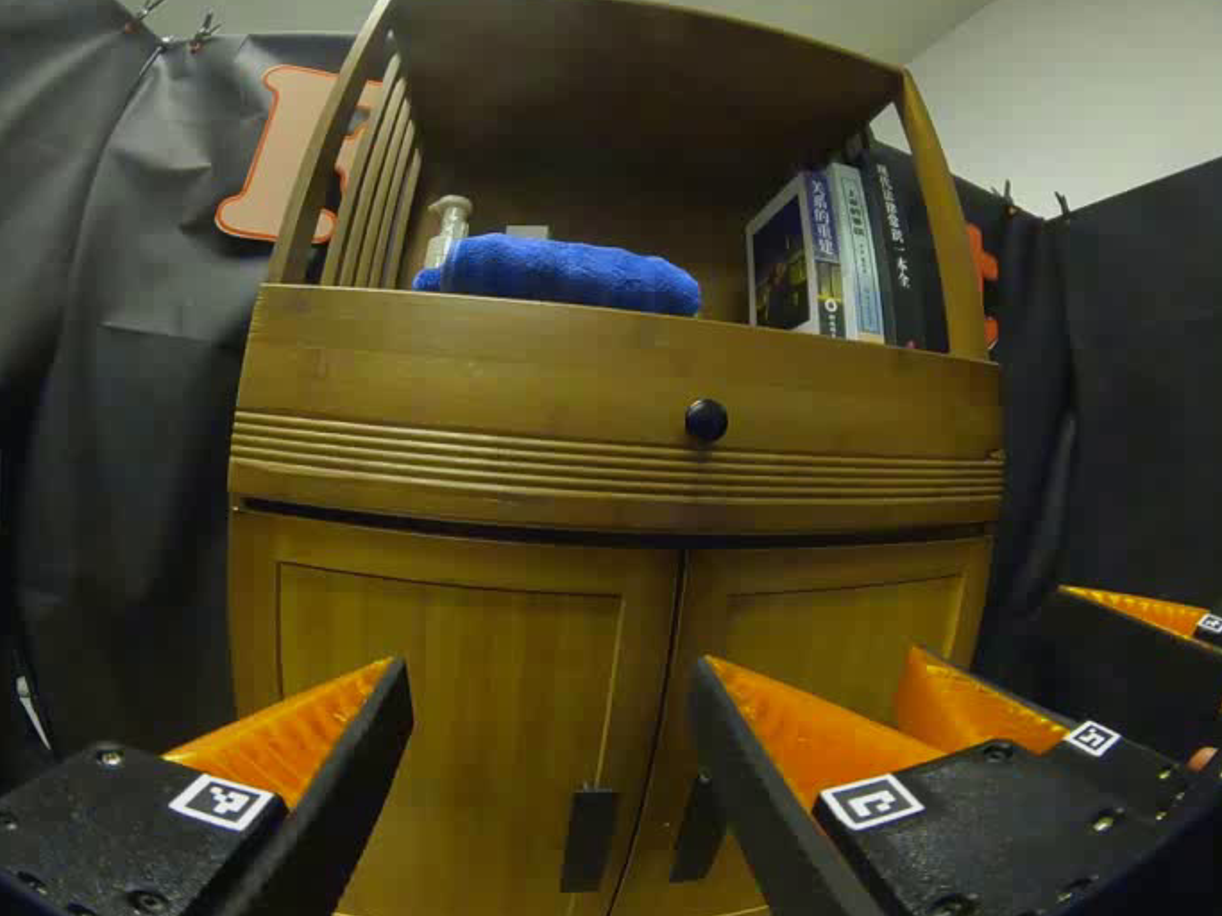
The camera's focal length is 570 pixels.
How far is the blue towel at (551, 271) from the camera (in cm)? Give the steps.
Real size: about 17.5 cm
Opposite edges: (445, 261), (696, 285)
Size in the image = sqrt((696 - 445)^2 + (285 - 261)^2) = 252 px
Depth = focal length * real size / size in the image = 570 * 17.5 / 252 = 39.6 cm
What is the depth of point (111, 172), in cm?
54.9
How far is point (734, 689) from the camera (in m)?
0.121
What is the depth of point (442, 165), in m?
0.747
